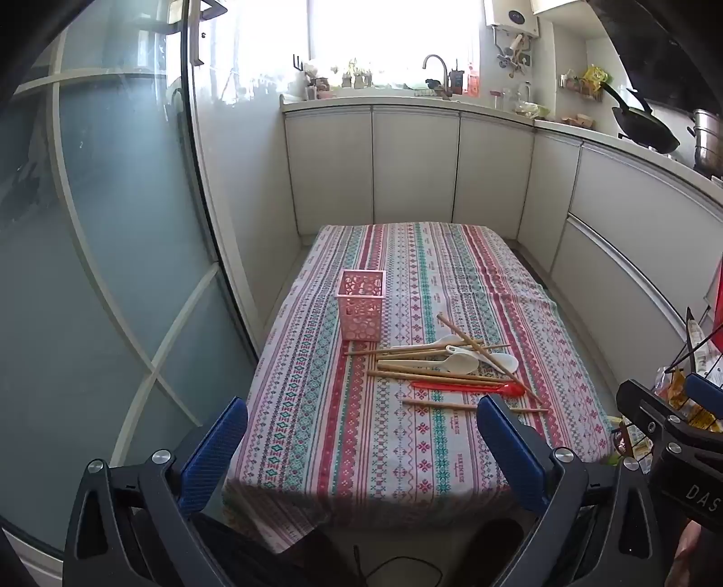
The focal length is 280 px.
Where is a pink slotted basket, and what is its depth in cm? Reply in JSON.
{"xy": [357, 319], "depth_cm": 45.5}
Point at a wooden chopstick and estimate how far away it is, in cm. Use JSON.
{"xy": [440, 316], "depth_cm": 50.3}
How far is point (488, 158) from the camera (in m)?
1.09
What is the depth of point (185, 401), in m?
0.34
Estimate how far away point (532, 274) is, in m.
1.24
